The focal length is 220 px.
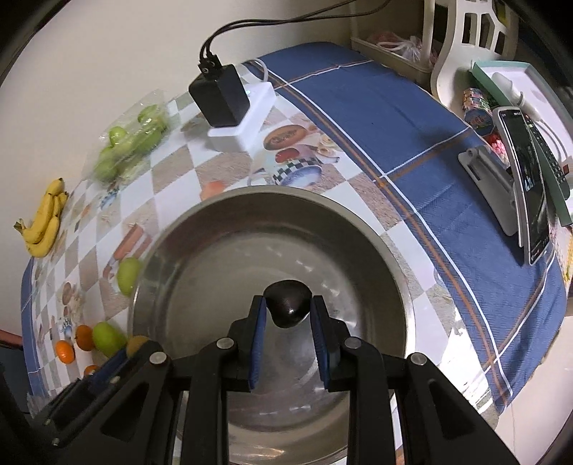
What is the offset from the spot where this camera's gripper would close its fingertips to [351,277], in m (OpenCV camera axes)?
(0.049, -0.012, 0.034)

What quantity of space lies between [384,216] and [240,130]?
171mm

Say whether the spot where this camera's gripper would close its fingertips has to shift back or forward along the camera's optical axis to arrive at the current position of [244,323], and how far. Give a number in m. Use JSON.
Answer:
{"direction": "back", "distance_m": 0.035}

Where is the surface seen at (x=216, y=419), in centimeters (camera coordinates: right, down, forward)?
(-1.8, 4.6, 4.3)

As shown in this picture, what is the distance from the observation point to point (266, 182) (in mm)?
211

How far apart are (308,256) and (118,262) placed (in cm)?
23.8

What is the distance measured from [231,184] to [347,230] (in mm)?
133

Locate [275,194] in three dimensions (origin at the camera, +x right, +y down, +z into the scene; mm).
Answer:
(-8, -41, 170)

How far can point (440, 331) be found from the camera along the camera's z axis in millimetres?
136

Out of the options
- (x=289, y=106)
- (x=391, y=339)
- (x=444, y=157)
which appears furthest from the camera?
(x=289, y=106)

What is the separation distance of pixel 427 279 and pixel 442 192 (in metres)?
0.093

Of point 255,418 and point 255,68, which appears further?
point 255,68

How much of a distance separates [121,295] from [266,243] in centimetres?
19.2

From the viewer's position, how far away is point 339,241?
16.4 centimetres

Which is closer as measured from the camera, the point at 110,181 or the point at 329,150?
the point at 329,150

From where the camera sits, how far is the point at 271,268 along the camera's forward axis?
182mm

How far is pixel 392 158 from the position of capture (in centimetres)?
19.6

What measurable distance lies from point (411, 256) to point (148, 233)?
0.277m

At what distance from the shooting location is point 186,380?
63 millimetres

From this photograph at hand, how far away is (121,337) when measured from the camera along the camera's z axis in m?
0.177

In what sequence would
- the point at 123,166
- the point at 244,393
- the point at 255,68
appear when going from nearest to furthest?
1. the point at 244,393
2. the point at 123,166
3. the point at 255,68

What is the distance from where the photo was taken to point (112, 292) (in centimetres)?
20.9

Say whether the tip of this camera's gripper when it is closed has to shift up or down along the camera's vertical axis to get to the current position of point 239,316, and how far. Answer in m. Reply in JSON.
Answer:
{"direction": "down", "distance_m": 0.022}

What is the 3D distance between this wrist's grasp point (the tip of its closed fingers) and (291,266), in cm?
5.4

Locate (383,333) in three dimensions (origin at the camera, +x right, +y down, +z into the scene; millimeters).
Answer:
(70, 63, 139)

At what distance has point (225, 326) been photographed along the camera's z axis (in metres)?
0.173

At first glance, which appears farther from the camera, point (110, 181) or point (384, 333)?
point (110, 181)
